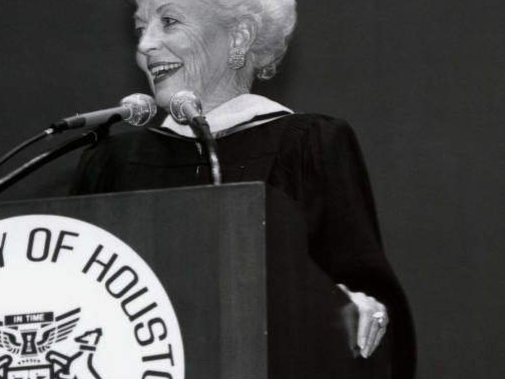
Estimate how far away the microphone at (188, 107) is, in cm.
409.8
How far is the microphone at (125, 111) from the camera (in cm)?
429.3
